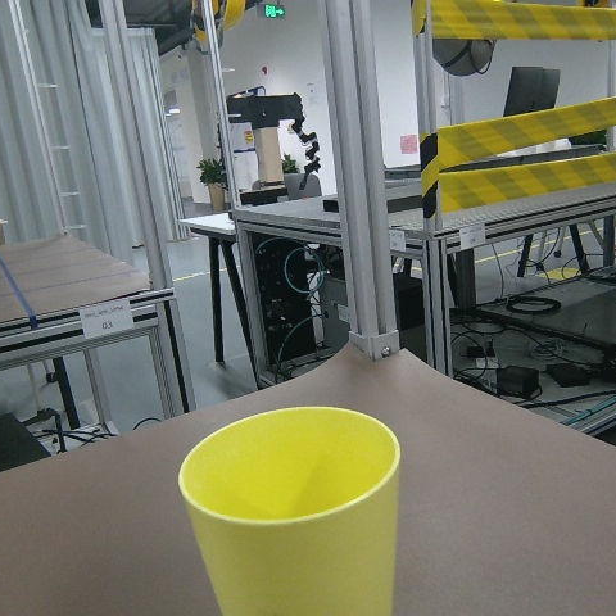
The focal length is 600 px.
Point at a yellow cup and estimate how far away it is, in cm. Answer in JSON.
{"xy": [290, 488], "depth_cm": 25.8}
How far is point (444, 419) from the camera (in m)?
0.416
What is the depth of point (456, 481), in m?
0.341
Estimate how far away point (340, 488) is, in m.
0.253
